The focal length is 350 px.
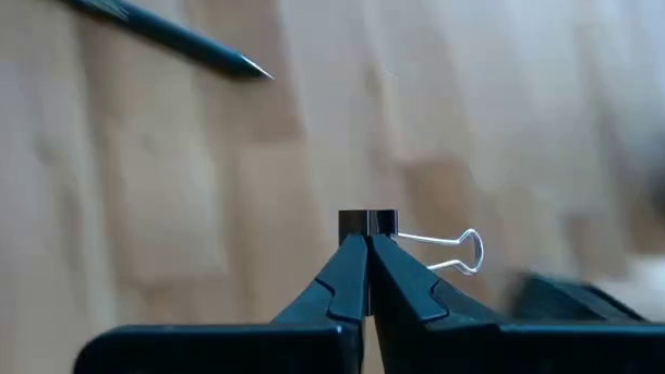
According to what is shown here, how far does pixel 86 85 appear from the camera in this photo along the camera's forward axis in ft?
0.488

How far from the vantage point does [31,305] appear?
0.136 metres

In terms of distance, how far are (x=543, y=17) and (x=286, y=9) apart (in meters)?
0.162

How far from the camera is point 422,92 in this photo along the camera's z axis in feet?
0.624

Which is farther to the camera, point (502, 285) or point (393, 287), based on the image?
point (502, 285)

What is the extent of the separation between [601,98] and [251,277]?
0.785 ft

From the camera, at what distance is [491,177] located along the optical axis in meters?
0.196

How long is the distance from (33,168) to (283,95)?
107mm

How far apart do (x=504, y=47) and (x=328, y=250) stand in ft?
0.519

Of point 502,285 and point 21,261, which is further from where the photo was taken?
point 502,285

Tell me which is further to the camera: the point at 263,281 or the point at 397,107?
the point at 397,107

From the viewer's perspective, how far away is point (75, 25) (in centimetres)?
15.0

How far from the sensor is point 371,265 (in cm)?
8.9

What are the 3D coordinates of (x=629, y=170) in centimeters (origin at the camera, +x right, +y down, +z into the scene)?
(19.1, -1.1, 22.3)

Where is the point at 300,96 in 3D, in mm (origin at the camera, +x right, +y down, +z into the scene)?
(-16, -44, 172)

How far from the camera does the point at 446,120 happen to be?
0.192 m

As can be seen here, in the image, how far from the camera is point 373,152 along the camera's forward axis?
17.9 centimetres
